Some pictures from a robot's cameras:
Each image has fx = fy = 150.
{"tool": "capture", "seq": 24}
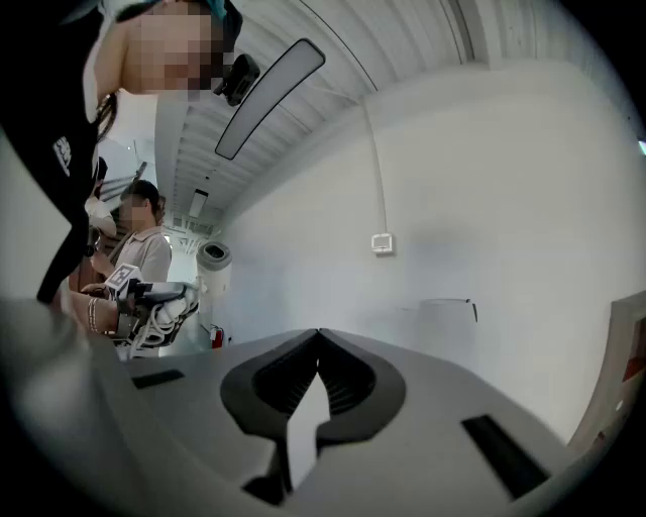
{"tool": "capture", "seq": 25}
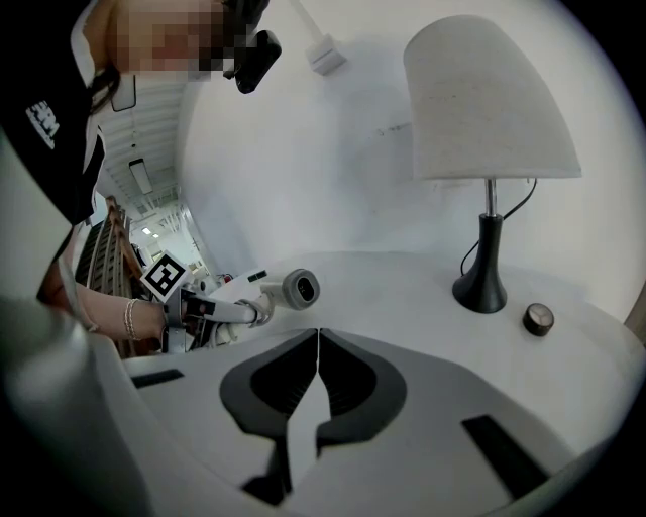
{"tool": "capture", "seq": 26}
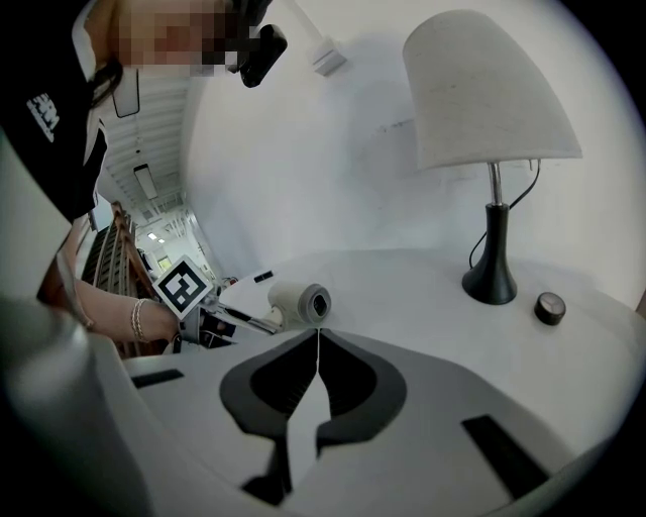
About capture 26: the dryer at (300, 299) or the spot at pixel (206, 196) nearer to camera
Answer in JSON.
{"estimate": "dryer at (300, 299)"}
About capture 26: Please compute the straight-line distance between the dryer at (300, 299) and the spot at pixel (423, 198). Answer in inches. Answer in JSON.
{"estimate_in": 13.9}
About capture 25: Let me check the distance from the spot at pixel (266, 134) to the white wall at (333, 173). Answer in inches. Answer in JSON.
{"estimate_in": 13.7}
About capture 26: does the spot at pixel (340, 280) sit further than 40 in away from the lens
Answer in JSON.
{"estimate": false}
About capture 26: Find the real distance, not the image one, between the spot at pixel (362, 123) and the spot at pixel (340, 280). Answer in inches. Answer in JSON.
{"estimate_in": 16.1}
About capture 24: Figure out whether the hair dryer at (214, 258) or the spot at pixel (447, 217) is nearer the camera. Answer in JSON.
{"estimate": "hair dryer at (214, 258)"}
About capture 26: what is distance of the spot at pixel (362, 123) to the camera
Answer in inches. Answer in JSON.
{"estimate_in": 12.0}
